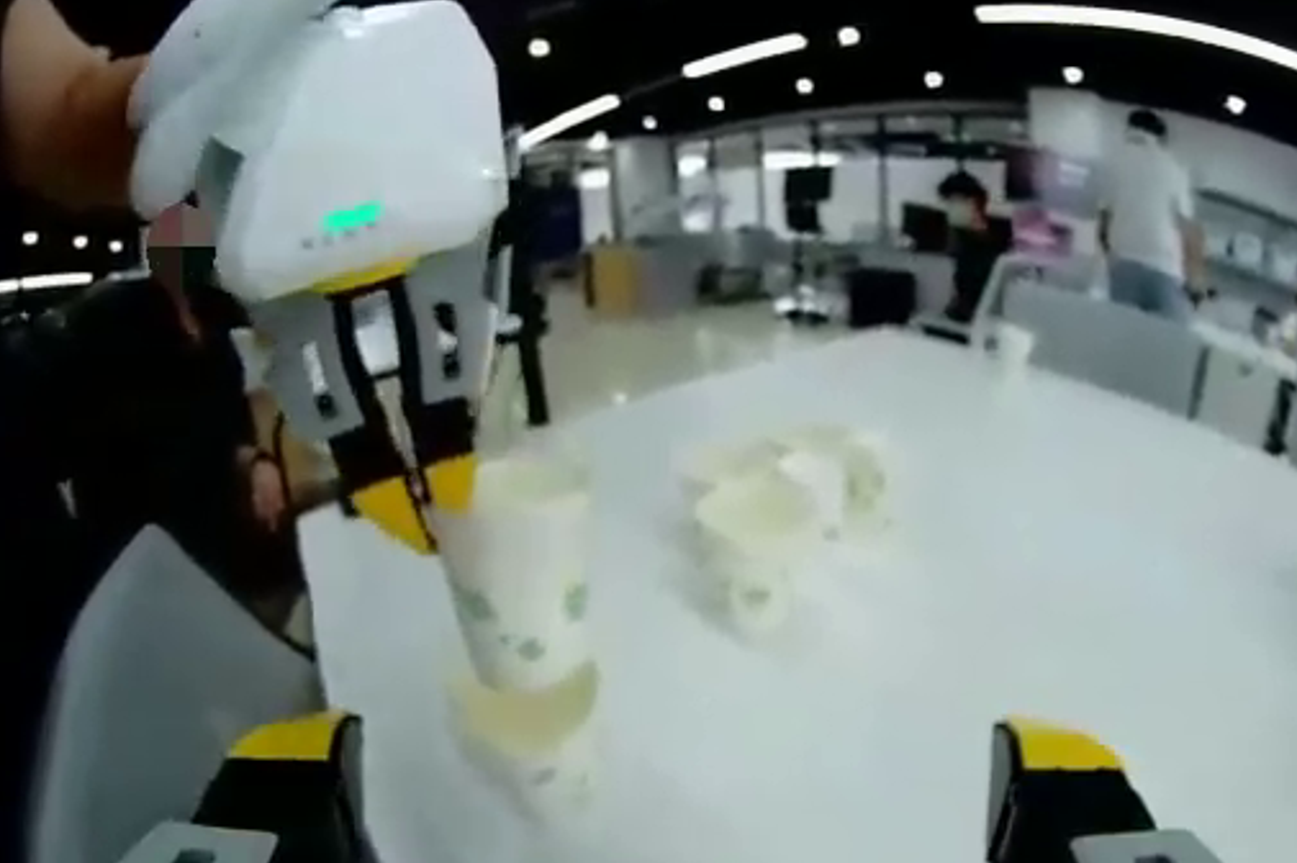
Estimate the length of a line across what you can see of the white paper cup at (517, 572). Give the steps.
Real size ≈ 5.4 cm
Opposite edges: (448, 574), (587, 571)
Size in the image = √((587 − 448)² + (574 − 571)²) = 139 px
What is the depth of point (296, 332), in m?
0.135
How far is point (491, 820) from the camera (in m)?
0.234
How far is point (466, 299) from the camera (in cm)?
15.7
